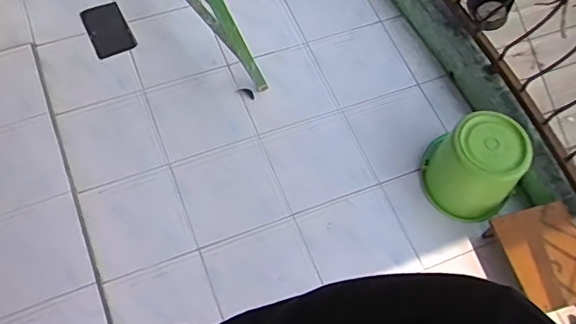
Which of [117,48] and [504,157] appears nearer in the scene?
[504,157]

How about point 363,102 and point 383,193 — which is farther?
point 363,102

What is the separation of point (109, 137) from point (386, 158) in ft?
2.82

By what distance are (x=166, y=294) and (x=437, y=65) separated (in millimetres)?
1050

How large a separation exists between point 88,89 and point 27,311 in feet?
2.42

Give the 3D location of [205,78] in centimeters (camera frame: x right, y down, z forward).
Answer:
(-27.1, -27.5, 182.9)

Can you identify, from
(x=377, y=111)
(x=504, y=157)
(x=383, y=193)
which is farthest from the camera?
(x=377, y=111)

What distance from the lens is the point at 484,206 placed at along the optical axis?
145.3cm

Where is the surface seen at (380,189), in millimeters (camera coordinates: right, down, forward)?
(263, 78, 1583)

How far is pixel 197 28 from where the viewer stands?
6.061 ft

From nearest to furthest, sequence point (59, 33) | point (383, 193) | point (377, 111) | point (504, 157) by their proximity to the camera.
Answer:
point (504, 157), point (383, 193), point (377, 111), point (59, 33)

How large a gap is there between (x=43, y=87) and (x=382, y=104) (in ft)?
3.62

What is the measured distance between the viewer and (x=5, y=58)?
187.9cm

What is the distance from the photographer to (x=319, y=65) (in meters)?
1.89

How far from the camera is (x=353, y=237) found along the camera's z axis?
1563mm

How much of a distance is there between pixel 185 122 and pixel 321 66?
1.622ft

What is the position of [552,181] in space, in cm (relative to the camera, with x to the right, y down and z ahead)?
(66.8, 4.9, 140.4)

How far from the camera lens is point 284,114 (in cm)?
178.7

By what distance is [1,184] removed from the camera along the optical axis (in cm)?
164.1

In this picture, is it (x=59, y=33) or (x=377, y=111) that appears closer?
(x=377, y=111)

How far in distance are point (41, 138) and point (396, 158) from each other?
109.8cm

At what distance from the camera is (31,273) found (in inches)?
57.85

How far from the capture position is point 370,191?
62.51 inches
